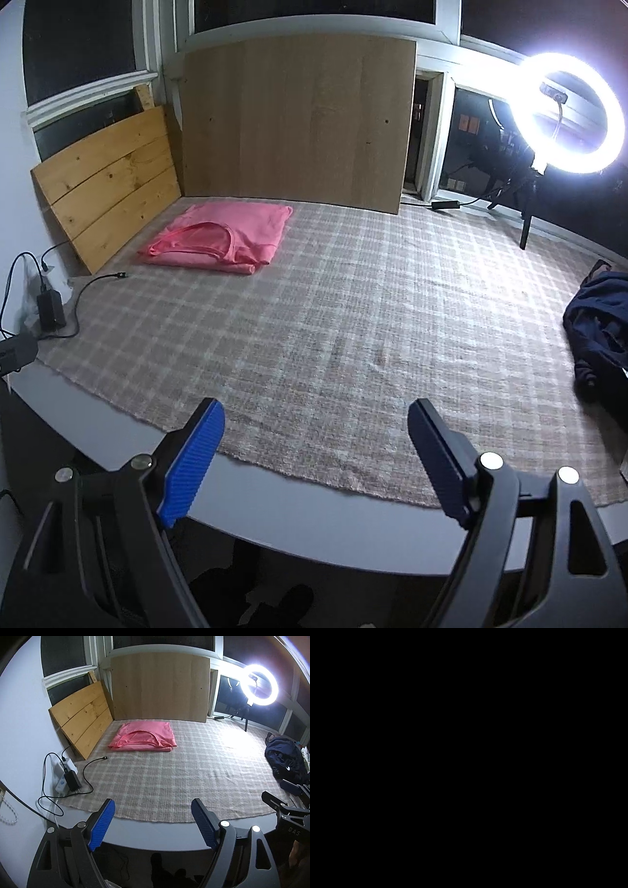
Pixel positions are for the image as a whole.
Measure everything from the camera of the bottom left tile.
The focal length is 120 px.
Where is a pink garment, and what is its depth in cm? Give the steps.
Position in the image: (143, 736)
Edge pixels: (115, 735), (174, 736)
Apparent size = sqrt((174 - 115)**2 + (736 - 735)**2) = 59 px
True size ~ 26.8 cm
Distance from the camera = focal length * true size / apparent size = 120 * 26.8 / 59 = 54.5 cm
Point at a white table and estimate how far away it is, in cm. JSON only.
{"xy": [151, 831], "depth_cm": 27.0}
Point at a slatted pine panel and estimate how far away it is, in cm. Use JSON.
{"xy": [81, 717], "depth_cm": 41.5}
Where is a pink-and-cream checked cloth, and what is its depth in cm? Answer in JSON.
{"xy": [174, 772], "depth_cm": 39.8}
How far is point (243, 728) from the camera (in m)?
0.604
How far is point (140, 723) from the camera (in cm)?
58.5
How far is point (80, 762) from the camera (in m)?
0.436
